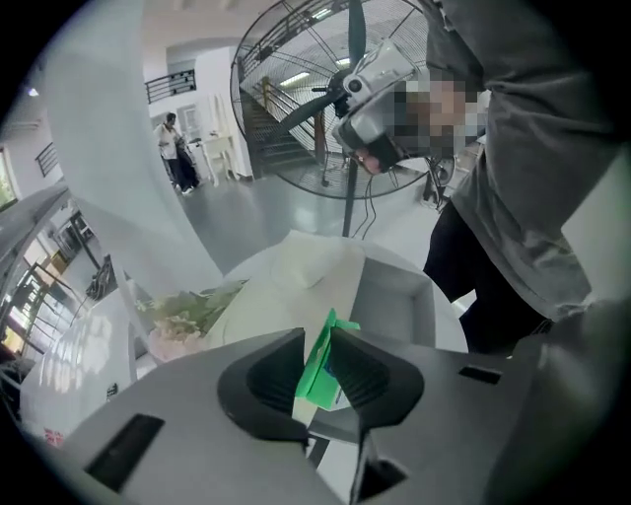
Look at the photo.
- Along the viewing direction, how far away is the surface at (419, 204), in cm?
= 185
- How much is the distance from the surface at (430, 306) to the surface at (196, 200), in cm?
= 275
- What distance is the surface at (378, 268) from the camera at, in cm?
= 24
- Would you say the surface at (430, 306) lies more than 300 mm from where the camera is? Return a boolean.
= False
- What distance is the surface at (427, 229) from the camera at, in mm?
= 1509
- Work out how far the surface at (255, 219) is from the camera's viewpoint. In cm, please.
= 154
